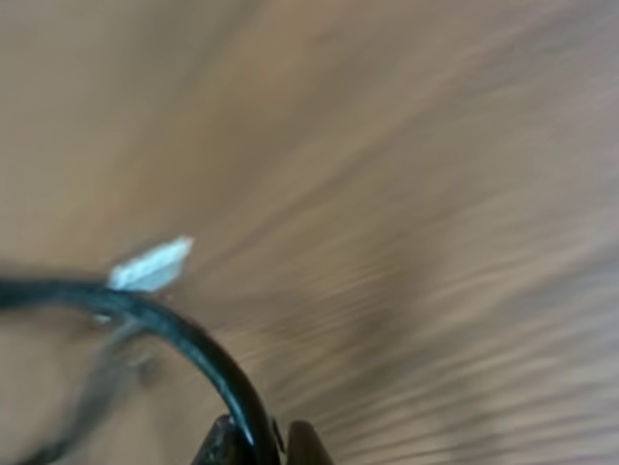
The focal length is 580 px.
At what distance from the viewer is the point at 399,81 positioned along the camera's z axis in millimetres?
315

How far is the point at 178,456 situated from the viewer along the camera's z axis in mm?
449

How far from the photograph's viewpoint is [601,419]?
0.233 metres

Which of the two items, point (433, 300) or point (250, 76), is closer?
point (433, 300)

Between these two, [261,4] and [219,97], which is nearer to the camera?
[261,4]

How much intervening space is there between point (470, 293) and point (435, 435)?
7.6 centimetres

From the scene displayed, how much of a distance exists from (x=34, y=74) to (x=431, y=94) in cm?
33.1

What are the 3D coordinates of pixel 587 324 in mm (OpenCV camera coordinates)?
(111, 37, 238)

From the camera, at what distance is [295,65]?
382 mm

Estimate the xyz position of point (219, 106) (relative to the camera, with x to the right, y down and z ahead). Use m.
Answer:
(-0.071, -0.099, 0.457)

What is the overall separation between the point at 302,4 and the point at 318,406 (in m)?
0.257

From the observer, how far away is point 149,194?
1.825 feet

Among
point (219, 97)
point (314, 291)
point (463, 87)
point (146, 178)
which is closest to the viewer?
point (463, 87)

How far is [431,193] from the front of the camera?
29.8 centimetres

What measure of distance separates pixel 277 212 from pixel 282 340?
0.086 meters

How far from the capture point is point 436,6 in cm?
29.5

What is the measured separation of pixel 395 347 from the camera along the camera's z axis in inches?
12.43

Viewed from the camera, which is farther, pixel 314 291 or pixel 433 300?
pixel 314 291

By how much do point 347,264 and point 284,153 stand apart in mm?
95

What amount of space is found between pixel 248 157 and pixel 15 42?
0.635 ft

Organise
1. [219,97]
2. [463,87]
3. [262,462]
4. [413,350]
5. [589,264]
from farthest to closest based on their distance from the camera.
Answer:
[219,97]
[413,350]
[463,87]
[589,264]
[262,462]

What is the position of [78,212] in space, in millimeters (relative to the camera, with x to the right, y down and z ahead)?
(-287, -25, 708)

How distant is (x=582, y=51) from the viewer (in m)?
0.240
